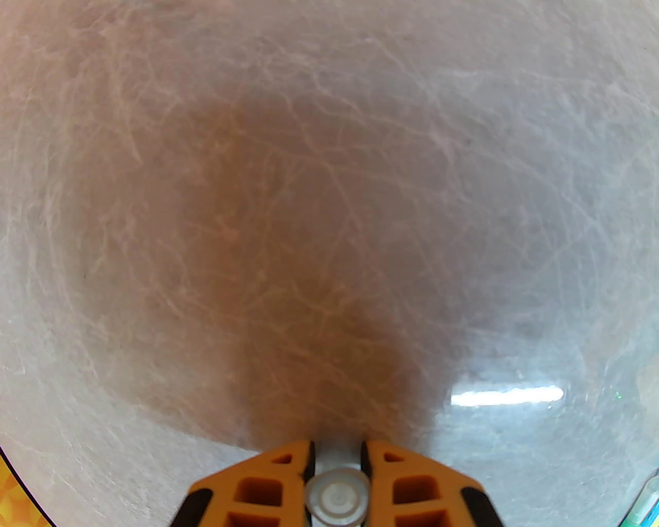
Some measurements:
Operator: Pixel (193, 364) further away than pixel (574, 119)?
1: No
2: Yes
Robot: 2
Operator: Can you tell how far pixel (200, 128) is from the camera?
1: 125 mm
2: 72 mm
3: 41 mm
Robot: 2
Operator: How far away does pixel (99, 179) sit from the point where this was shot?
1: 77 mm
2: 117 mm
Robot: 1
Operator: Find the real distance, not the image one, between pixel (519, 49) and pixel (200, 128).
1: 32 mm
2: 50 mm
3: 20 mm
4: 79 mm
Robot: 4
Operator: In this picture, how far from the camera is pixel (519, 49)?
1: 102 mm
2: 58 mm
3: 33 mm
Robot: 2
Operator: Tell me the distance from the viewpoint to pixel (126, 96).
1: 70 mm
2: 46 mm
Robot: 1
